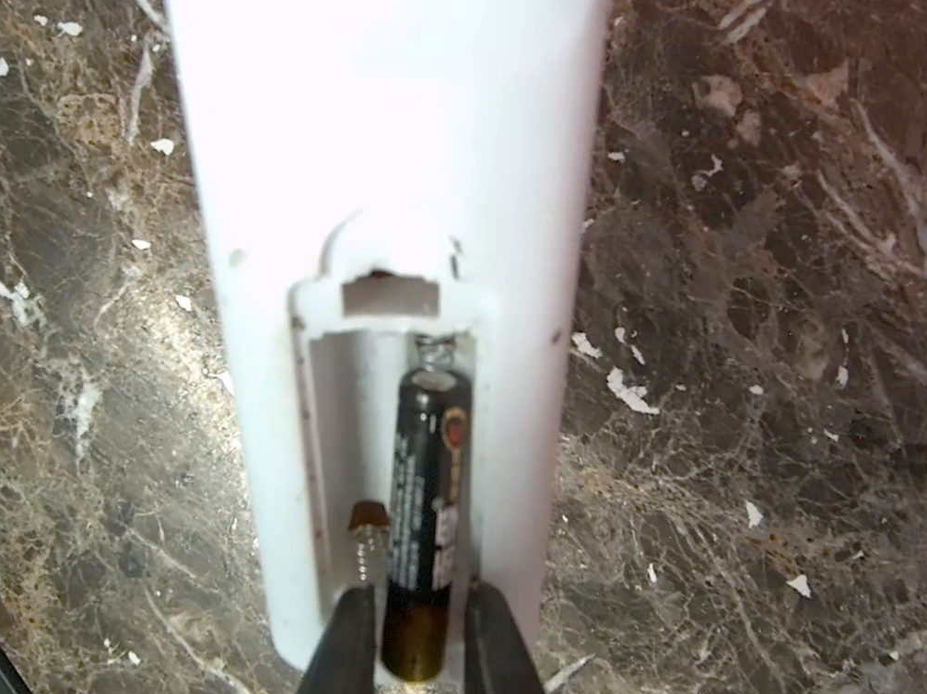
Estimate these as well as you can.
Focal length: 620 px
**How much should the end effector move right or left, up or down, and forward or back to get to the battery at (431, 391)? Use cm.**
right: 0 centimeters, up: 4 centimeters, forward: 1 centimeter

